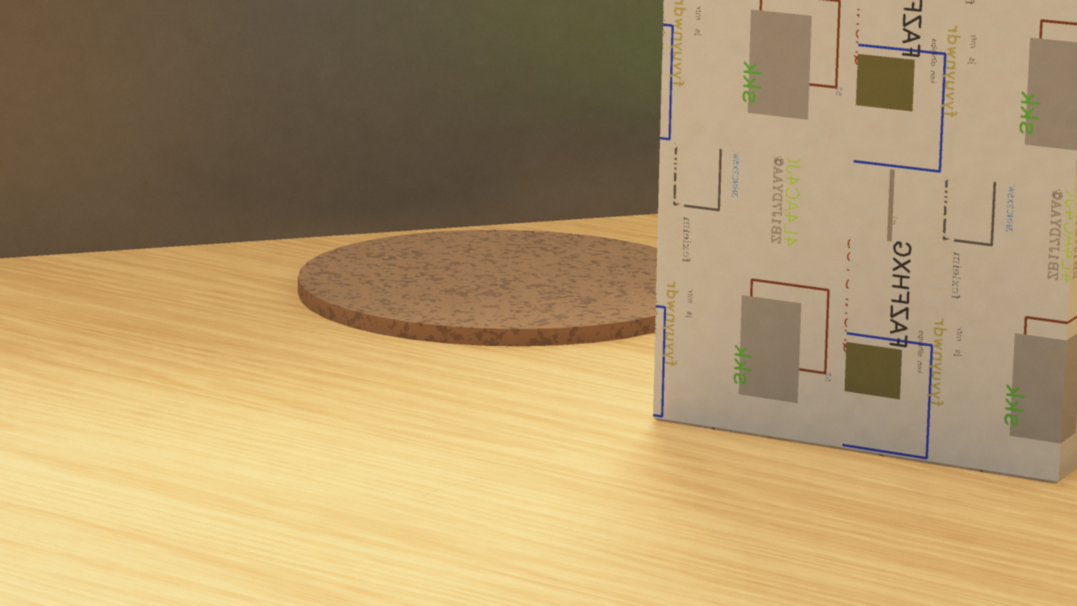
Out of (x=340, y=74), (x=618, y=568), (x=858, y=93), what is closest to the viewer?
(x=618, y=568)

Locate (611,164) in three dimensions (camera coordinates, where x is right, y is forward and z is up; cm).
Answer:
(1.9, 90.7, 3.5)

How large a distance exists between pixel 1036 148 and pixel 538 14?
23.7cm

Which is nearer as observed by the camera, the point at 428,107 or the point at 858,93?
the point at 858,93

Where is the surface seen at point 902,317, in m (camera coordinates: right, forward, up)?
(0.071, 0.697, -0.003)

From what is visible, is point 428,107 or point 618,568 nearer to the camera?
point 618,568

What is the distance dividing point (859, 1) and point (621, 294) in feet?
0.478

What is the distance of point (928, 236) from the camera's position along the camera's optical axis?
0.691m

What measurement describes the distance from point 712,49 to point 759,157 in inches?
0.92

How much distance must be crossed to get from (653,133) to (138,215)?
0.136 metres

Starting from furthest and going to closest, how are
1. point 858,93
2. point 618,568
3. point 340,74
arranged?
point 340,74, point 858,93, point 618,568

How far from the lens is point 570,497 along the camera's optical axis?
677 millimetres

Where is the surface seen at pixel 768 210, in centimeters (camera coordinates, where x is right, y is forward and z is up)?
(4.6, 70.6, 1.8)

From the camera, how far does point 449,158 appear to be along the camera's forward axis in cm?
89.1

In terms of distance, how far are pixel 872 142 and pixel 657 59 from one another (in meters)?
0.217

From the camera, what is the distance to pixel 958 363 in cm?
69.4

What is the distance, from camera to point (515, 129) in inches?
35.25

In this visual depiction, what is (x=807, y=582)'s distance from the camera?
2.068ft

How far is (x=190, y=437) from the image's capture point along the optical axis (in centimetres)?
71.2

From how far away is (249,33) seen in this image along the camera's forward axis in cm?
86.5

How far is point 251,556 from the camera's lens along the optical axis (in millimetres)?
639

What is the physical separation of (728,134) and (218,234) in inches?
8.06
